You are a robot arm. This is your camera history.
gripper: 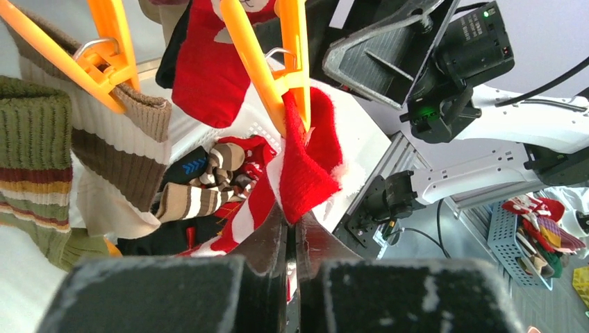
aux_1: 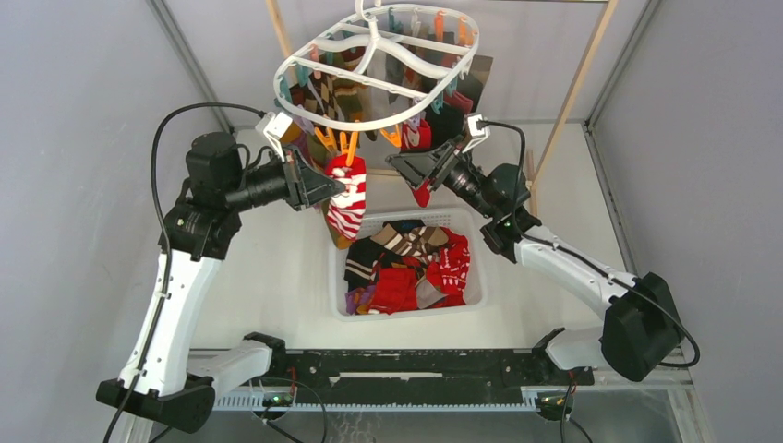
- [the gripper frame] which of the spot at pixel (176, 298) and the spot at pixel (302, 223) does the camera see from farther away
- the spot at pixel (302, 223)
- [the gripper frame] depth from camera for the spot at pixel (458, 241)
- 86.4 centimetres
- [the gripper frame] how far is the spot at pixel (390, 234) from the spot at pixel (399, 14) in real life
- 60.2 centimetres
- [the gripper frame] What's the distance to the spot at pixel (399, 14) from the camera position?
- 20.8 centimetres
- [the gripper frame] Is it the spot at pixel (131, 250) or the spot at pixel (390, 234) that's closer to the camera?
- the spot at pixel (131, 250)
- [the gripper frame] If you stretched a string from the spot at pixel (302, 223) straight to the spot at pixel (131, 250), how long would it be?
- 36.0 centimetres
